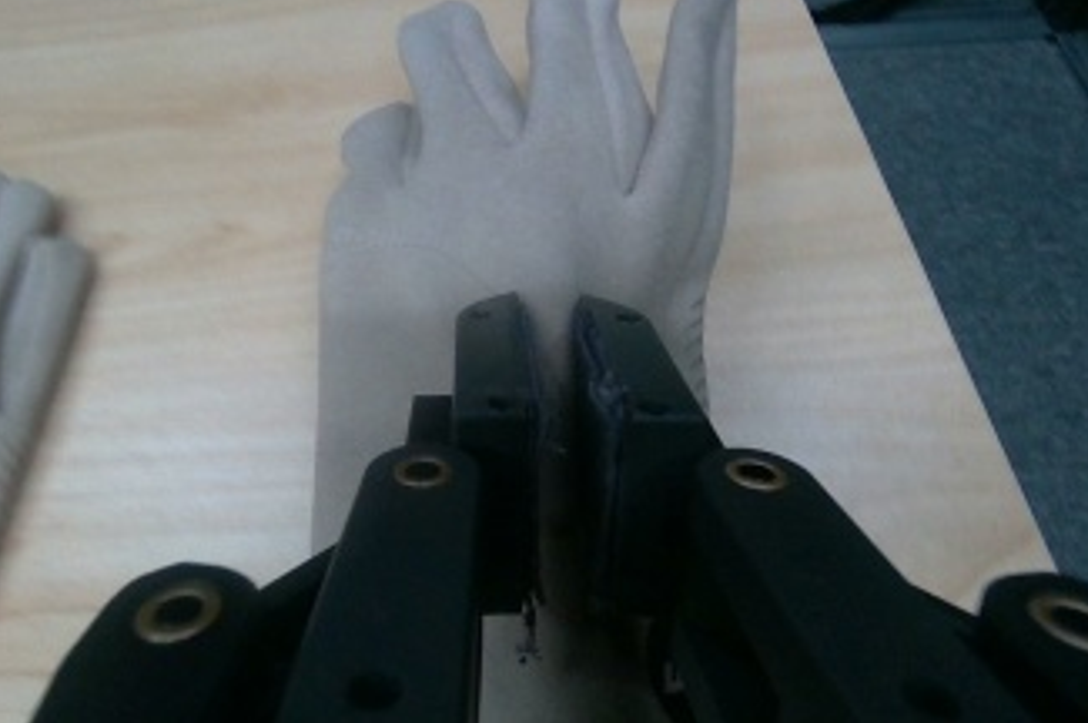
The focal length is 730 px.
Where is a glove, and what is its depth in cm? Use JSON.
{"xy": [540, 195], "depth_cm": 15.6}
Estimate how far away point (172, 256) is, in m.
0.218
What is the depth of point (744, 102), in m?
0.226
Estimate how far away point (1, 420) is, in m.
0.182
